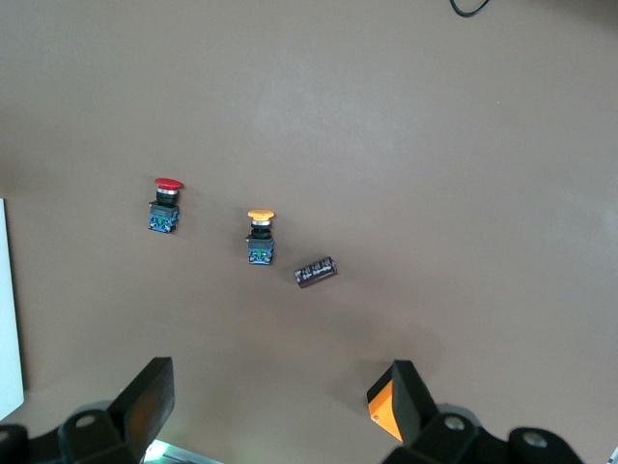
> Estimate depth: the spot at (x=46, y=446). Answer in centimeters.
About 10.3 centimeters.
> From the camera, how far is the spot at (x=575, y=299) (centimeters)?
Maybe 58.5 centimeters.
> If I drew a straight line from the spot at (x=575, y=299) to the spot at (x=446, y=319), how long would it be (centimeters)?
My estimate is 20.3 centimeters.
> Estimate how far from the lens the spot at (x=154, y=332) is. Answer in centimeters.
Estimated at 61.6 centimeters.
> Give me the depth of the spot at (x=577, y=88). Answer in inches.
About 20.9 inches from the camera.
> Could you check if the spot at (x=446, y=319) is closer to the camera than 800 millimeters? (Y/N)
Y
